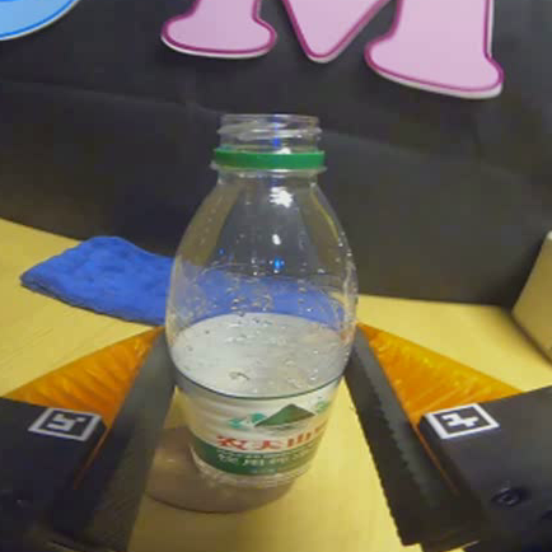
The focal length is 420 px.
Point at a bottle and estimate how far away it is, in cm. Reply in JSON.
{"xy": [265, 280], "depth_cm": 11.7}
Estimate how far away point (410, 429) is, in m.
0.084
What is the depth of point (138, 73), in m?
0.551
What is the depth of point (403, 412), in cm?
9.1
